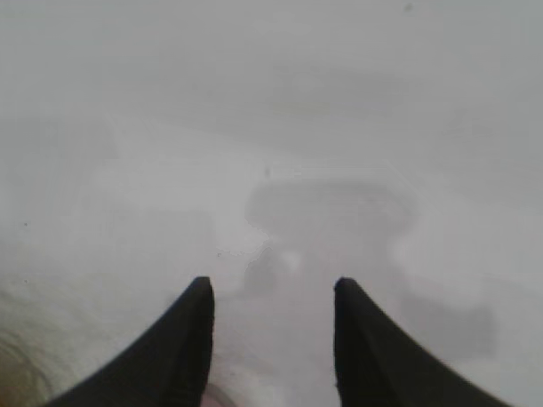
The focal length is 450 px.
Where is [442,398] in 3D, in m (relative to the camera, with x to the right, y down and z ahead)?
(0.026, 0.030, 0.070)

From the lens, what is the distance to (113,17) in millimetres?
321

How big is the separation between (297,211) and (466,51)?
0.475ft

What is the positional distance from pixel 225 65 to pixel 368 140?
4.25 inches

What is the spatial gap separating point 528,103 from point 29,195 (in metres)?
0.321

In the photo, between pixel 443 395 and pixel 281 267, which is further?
pixel 281 267

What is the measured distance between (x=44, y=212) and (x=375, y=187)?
8.44 inches

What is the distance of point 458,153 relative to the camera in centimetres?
27.3

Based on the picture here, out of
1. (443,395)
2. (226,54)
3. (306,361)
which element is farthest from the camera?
(226,54)

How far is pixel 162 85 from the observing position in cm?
30.7

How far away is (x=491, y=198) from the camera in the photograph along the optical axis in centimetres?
26.6

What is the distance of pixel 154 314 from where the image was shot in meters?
0.283

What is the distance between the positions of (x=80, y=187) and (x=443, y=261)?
0.233m

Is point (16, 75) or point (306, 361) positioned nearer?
point (306, 361)

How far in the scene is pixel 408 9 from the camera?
0.293 metres

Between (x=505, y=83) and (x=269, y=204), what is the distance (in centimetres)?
16.1

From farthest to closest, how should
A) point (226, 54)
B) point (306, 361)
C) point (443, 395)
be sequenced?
point (226, 54) → point (306, 361) → point (443, 395)

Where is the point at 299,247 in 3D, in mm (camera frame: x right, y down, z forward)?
(17, 27, 277)

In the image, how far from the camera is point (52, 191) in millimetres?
305

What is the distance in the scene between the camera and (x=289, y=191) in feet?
0.931

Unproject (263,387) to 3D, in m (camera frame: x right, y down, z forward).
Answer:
(-0.005, 0.106, 0.267)

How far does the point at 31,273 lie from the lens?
29.8 cm

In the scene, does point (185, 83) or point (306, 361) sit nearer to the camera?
point (306, 361)
